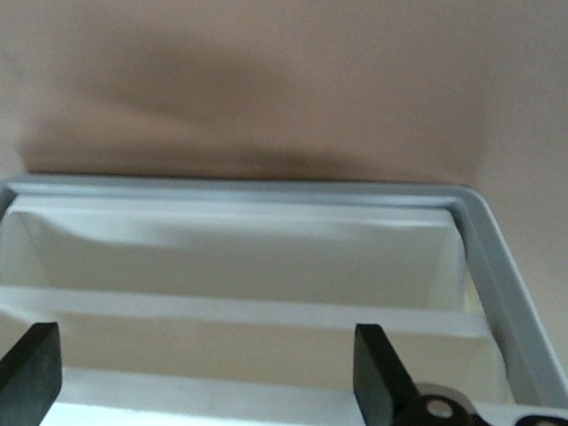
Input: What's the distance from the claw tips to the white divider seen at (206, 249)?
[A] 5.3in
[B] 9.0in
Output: [A]
